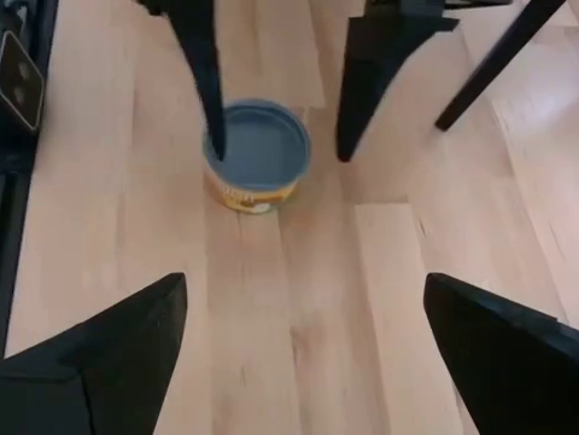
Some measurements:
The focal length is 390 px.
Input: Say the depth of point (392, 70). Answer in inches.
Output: 7.1
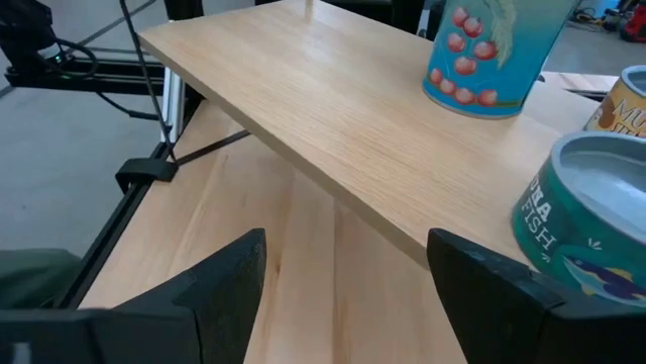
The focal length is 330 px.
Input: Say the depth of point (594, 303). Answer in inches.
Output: 2.4
